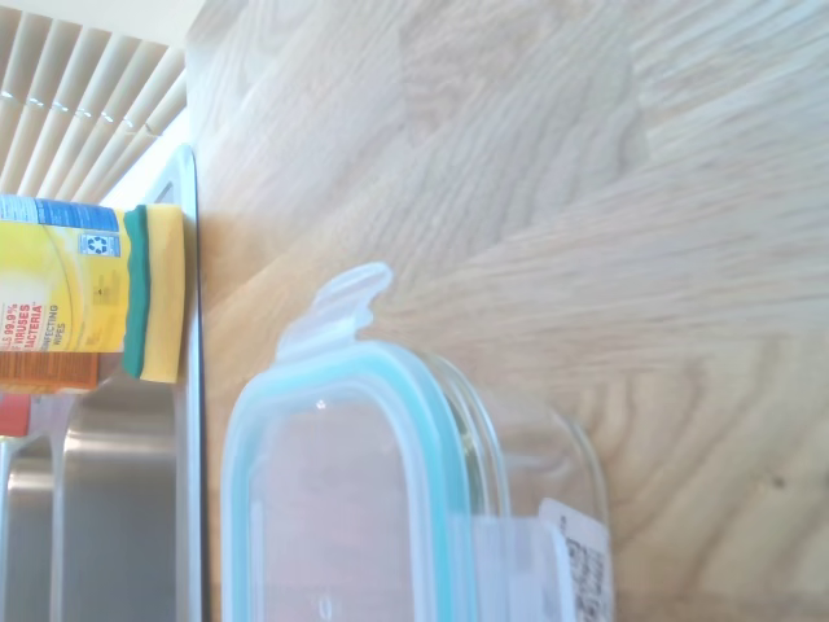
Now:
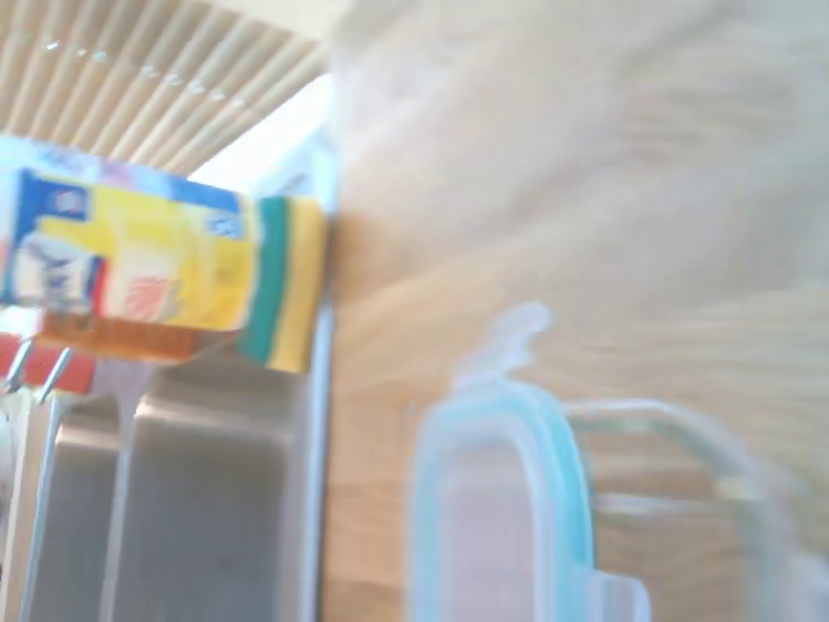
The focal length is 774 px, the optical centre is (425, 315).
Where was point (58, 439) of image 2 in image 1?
[11, 486]
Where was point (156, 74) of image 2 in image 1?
[43, 104]
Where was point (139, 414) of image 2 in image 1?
[66, 449]
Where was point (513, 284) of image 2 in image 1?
[338, 262]
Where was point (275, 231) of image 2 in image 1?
[136, 241]
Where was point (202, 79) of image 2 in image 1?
[88, 104]
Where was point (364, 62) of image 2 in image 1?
[211, 63]
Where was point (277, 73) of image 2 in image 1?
[162, 89]
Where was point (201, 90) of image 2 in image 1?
[89, 115]
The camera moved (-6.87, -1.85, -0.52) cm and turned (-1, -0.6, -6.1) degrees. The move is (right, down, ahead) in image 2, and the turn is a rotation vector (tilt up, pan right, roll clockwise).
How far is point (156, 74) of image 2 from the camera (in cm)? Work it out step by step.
In image 1: (43, 104)
Lens distortion: small
With the camera's turn undone = (43, 104) rotated by (1, 0.6, 6.1) degrees = (76, 51)
Parallax in x = 76 − 156 = -80 px
Pixels from centre = 76 − 425 = -349 px
Depth = (focal length × move right − pixels from centre × move ahead) / parallax = (774 × (-6.87) − (-349) × (-0.52)) / (-80) = (-5317.38 − 181.48) / (-80) = -5498.86 / (-80) = 68.7 cm
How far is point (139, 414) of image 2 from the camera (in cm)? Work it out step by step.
In image 1: (66, 449)
Lens distortion: small
With the camera's turn undone = (66, 449) rotated by (1, 0.6, 6.1) degrees = (65, 396)
Parallax in x = 65 − 139 = -74 px
Pixels from centre = 65 − 425 = -360 px
Depth = (focal length × move right − pixels from centre × move ahead) / parallax = (774 × (-6.87) − (-360) × (-0.52)) / (-74) = (-5317.38 − 187.2) / (-74) = -5504.58 / (-74) = 74.4 cm
